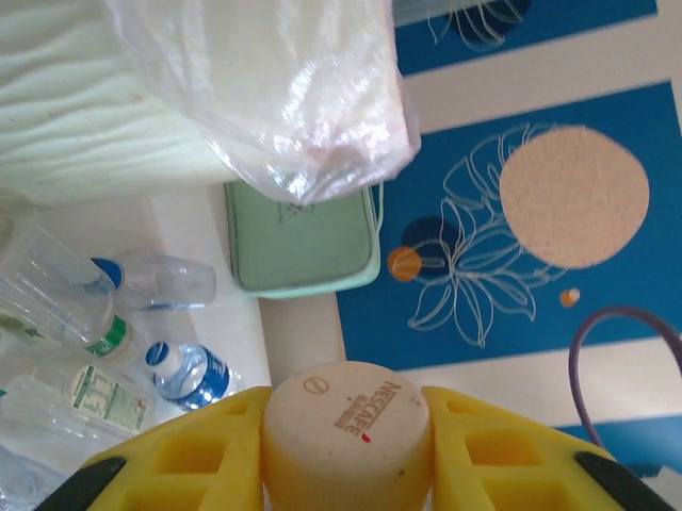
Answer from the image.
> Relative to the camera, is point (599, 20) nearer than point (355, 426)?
No
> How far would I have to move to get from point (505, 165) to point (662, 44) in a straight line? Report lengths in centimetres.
31.1 centimeters
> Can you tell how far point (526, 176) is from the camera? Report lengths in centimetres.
72.1 centimeters
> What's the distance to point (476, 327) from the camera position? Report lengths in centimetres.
72.6 centimeters
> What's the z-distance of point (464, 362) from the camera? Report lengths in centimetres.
72.8 centimeters
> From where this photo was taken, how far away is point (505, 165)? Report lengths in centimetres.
72.9 centimeters
